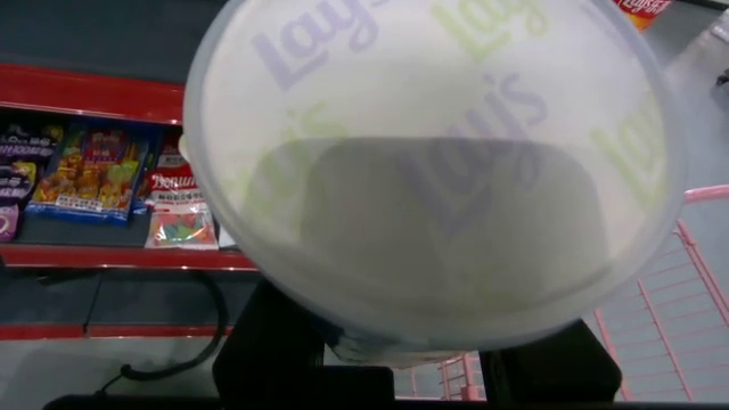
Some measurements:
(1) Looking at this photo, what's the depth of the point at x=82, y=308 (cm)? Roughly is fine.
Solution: 98
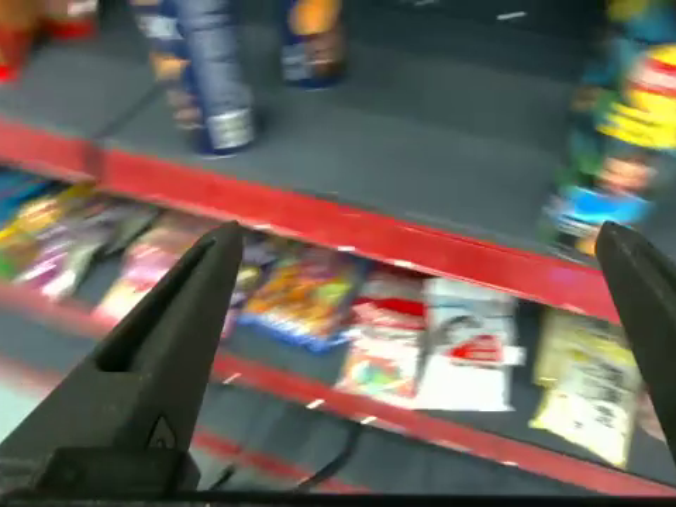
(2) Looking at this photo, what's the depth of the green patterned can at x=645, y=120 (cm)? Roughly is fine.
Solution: 26
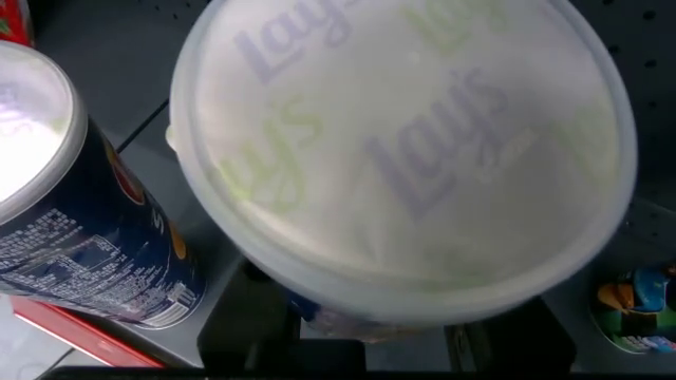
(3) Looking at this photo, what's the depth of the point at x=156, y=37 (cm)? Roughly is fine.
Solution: 41
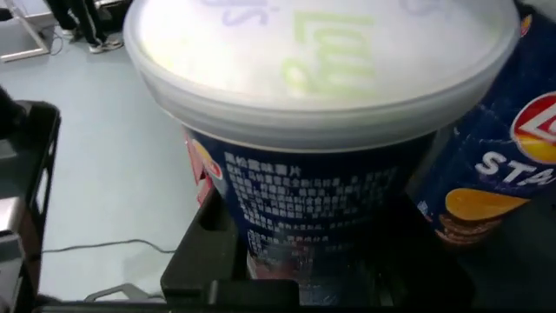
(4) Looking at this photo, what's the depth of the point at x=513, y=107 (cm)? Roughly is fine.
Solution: 14
